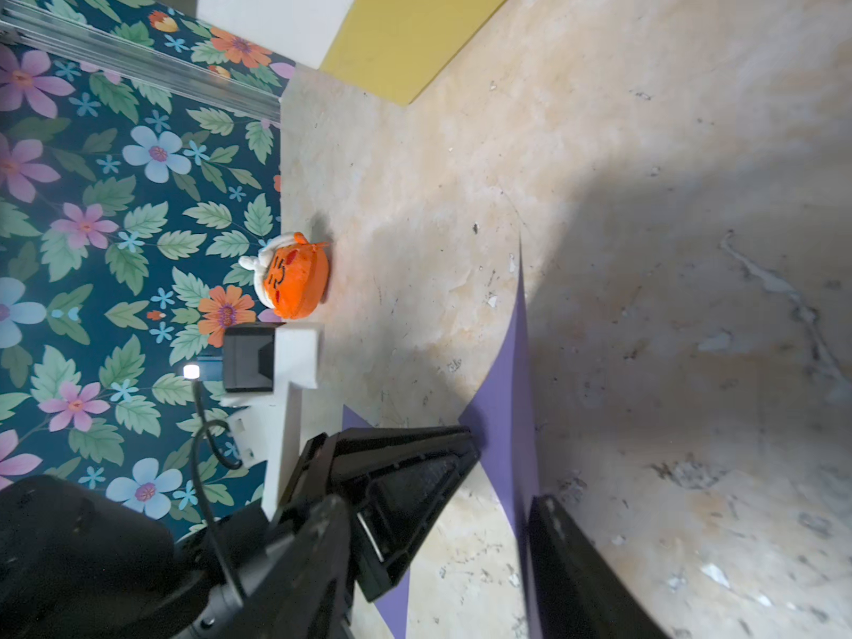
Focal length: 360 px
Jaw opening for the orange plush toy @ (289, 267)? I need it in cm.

9.8 centimeters

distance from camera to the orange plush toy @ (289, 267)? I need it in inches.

15.7 inches

